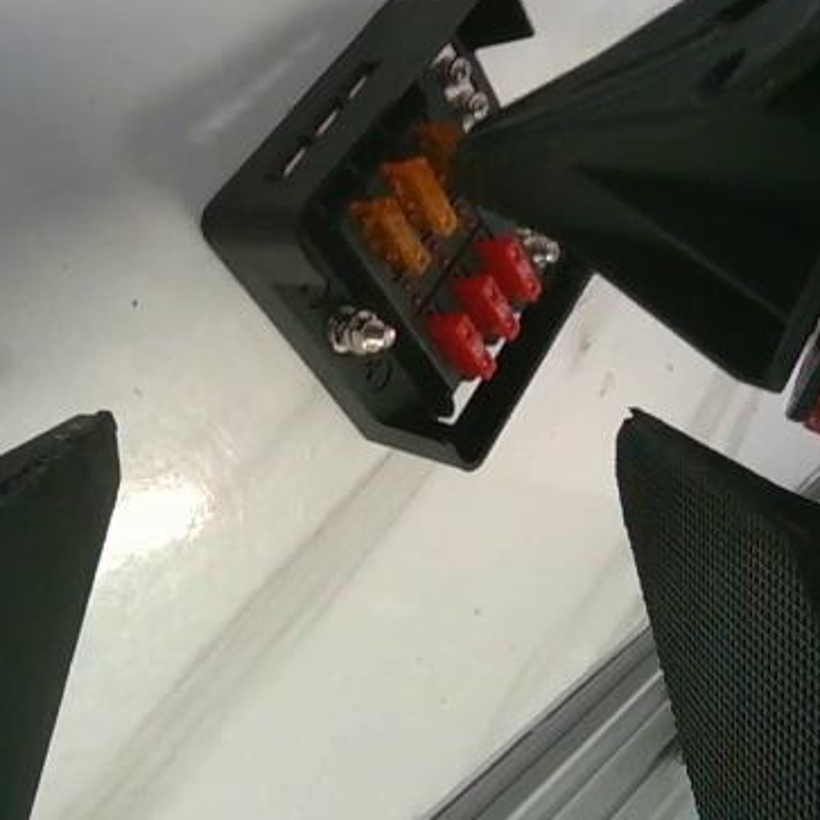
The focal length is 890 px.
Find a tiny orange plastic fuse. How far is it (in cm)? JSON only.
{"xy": [423, 199], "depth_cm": 18.5}
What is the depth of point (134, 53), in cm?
17.1
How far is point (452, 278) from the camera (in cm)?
20.0
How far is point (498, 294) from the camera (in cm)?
20.2
